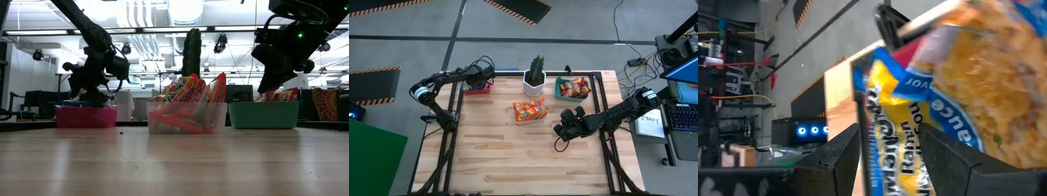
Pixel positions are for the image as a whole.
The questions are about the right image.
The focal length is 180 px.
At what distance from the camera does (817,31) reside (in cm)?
212.7

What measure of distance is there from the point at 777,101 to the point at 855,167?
3.321m

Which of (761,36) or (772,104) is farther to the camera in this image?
(761,36)

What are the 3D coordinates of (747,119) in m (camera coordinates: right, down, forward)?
(-2.607, 0.399, 3.615)

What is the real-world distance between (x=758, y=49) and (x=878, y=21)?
14.283 ft

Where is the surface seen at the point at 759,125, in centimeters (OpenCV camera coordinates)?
(-235.1, 54.1, 359.0)

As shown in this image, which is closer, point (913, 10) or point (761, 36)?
point (913, 10)

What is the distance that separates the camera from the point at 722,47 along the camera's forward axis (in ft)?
9.210

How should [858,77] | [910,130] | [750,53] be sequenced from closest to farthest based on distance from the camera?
[910,130], [858,77], [750,53]

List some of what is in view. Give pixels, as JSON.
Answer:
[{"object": "yellow-and-blue noodle packet", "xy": [897, 136]}]

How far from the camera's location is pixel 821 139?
1.584 metres

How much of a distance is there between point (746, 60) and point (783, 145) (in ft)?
9.750

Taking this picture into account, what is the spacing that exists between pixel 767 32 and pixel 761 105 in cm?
150.2

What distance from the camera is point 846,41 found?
67.18 inches

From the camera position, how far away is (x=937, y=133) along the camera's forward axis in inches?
3.46

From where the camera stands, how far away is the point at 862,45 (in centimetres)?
154.2

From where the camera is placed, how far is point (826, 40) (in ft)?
6.465

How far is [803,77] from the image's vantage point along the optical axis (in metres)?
2.319
